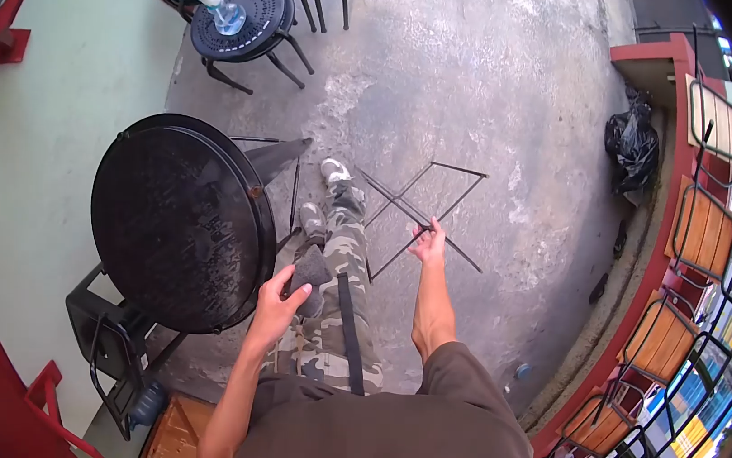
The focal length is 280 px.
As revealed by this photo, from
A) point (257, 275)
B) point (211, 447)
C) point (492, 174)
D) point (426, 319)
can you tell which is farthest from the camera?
point (492, 174)

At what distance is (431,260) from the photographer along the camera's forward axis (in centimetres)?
61.5

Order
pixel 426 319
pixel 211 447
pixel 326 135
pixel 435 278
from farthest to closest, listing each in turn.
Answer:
pixel 326 135 > pixel 435 278 > pixel 426 319 > pixel 211 447

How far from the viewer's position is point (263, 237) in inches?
18.04

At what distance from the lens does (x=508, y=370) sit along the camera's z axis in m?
1.70

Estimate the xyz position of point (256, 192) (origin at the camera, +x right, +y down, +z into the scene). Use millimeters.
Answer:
(-181, -61, 434)

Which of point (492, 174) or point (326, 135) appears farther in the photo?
point (492, 174)

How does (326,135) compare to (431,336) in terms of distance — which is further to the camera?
(326,135)

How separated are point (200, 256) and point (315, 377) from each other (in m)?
0.30

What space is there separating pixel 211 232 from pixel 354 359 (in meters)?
0.34

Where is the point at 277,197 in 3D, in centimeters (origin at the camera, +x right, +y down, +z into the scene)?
(-38.4, -13.9, 116.3)

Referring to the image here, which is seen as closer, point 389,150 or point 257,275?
point 257,275

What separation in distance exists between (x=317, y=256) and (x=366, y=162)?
2.649 ft

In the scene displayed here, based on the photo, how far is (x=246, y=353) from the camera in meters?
0.33

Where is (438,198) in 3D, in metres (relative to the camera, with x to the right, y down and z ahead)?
(0.333, -0.138, 1.240)

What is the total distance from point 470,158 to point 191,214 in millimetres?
1146

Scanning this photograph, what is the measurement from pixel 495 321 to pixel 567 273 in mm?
609

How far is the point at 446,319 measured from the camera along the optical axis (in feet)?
1.39

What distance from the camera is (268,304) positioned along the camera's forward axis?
1.180ft

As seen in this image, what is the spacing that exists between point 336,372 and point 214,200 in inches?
14.39

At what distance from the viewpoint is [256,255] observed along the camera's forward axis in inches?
17.93

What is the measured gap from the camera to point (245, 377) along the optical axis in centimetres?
31.4

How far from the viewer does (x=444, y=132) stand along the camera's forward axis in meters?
1.16
